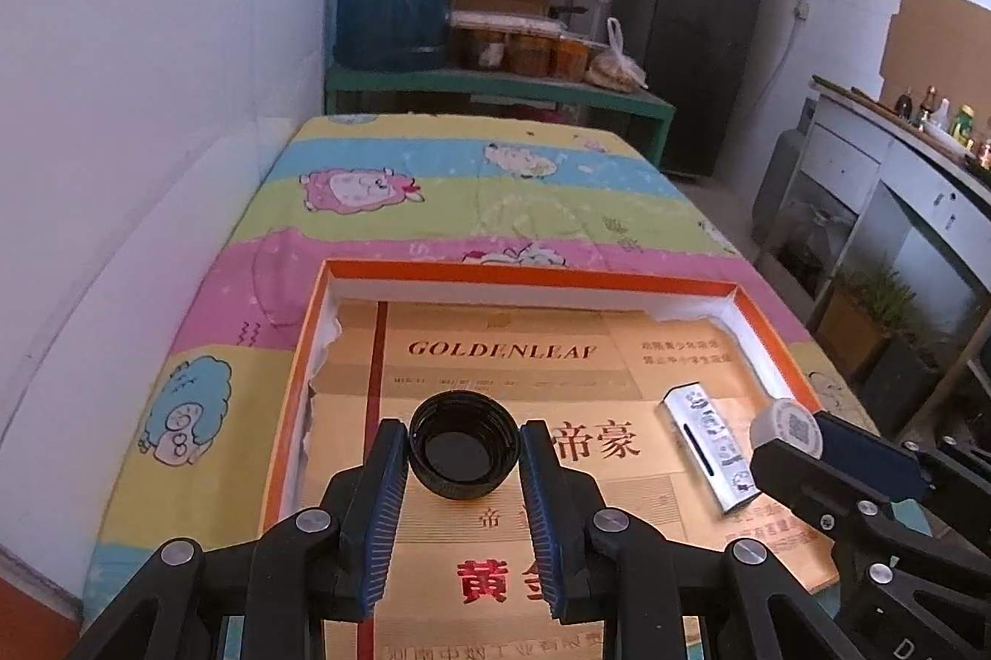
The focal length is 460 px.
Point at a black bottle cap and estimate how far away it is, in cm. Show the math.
Location: (464, 440)
Endpoints: (464, 390), (464, 499)
Apparent size = 499 - 390 = 109 px
Real size ≈ 3.1 cm
Depth = focal length · real size / apparent size = 460 · 3.1 / 109 = 13.1 cm
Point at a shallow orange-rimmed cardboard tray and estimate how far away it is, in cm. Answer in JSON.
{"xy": [584, 353], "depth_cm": 27.9}
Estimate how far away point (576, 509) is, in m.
0.085
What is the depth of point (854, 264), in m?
1.016
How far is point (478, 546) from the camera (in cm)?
17.8
